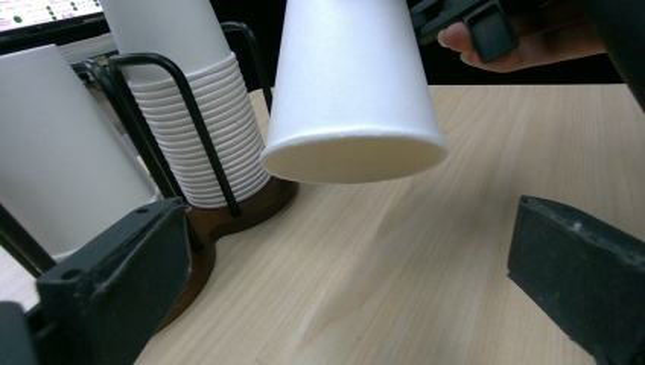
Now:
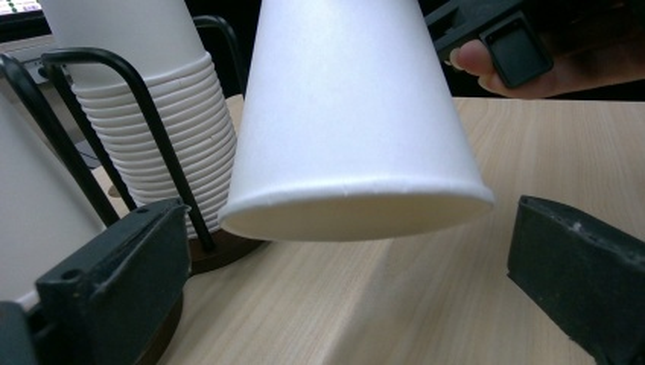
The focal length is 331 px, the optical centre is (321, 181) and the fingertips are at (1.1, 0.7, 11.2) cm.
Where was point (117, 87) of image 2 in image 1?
[165, 82]
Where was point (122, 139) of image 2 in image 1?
[167, 124]
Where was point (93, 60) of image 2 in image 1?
[148, 62]
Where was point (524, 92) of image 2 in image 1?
[497, 65]
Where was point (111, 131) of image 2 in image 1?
[159, 118]
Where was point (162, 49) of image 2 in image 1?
[197, 50]
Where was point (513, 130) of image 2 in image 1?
[507, 112]
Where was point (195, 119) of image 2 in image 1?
[224, 106]
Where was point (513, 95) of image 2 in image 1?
[488, 67]
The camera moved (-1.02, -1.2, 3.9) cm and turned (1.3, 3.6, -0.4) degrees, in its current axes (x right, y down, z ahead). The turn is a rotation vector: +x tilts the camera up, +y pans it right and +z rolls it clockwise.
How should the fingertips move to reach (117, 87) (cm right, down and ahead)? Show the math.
Same point in image 1: (165, 82)
Lens distortion: small
With the camera's turn undone = (165, 82) rotated by (-1.3, -3.6, 0.4) degrees = (141, 86)
Parallax in x = 141 - 117 = 24 px
Pixels from centre = 141 - 321 = -180 px
Depth = (focal length * move right - pixels from centre * move ahead) / parallax = (331 * (-1.02) - (-180) * 3.9) / 24 = (-337.62 - (-702)) / 24 = 364.38 / 24 = 15.2 cm
Right of the camera = (x - centre x) * depth / focal length = (117 - 321) * 15.2 / 331 = -9.4 cm
Down from the camera = (y - centre y) * depth / focal length = (87 - 181) * 15.2 / 331 = -4.3 cm
From the fingertips = (right, down, depth) - fingertips = (-9.4, -4.3, 15.2) - (1.1, 0.7, 11.2) = (-10.5, -5.0, 4.0) cm
Between the fingers? no
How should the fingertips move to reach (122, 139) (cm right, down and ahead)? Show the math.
Same point in image 1: (167, 124)
Lens distortion: small
With the camera's turn undone = (167, 124) rotated by (-1.3, -3.6, 0.4) degrees = (142, 129)
Parallax in x = 142 - 122 = 20 px
Pixels from centre = 142 - 321 = -179 px
Depth = (focal length * move right - pixels from centre * move ahead) / parallax = (331 * (-1.02) - (-179) * 3.9) / 20 = (-337.62 - (-698.1)) / 20 = 360.48 / 20 = 18.0 cm
Right of the camera = (x - centre x) * depth / focal length = (122 - 321) * 18.0 / 331 = -10.8 cm
Down from the camera = (y - centre y) * depth / focal length = (139 - 181) * 18.0 / 331 = -2.3 cm
From the fingertips = (right, down, depth) - fingertips = (-10.8, -2.3, 18.0) - (1.1, 0.7, 11.2) = (-11.9, -3.0, 6.8) cm
Between the fingers? no
